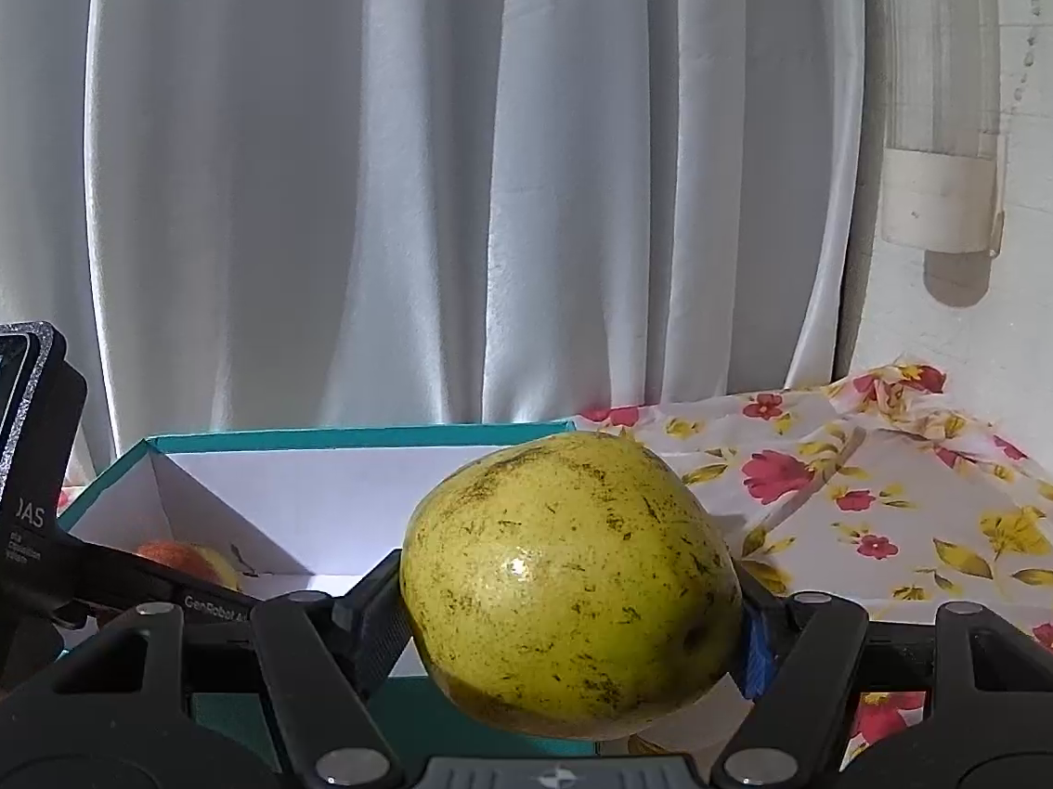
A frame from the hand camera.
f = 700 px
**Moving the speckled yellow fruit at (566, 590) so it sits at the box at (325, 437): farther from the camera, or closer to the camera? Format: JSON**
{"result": "farther"}

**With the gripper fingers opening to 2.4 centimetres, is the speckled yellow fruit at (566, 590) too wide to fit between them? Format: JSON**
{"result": true}

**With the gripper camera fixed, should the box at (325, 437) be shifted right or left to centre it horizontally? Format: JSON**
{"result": "right"}

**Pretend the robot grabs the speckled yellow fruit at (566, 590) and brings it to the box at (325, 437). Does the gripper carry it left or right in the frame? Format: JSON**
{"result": "left"}

